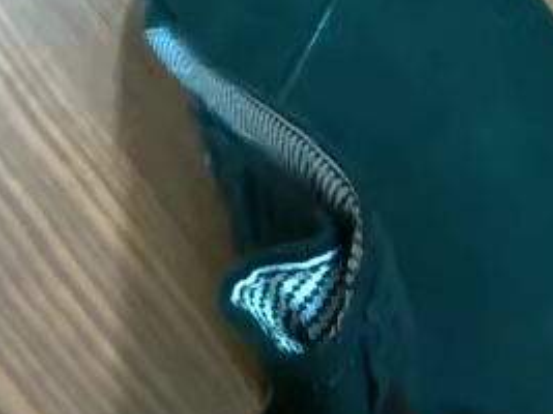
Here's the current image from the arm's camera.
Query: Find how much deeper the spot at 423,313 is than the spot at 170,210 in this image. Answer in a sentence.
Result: Along the optical axis, the spot at 423,313 lies beyond the spot at 170,210 by 0.085 meters.
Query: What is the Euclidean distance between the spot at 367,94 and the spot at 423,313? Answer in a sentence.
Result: Measured point to point, the spot at 367,94 and the spot at 423,313 are 0.137 meters apart.
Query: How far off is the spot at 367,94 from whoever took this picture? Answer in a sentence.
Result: From the look of it, the spot at 367,94 is 0.378 meters from the camera.
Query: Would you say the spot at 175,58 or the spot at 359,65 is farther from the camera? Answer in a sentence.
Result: Of the spot at 175,58 and the spot at 359,65, the more remote from the camera is the spot at 359,65.
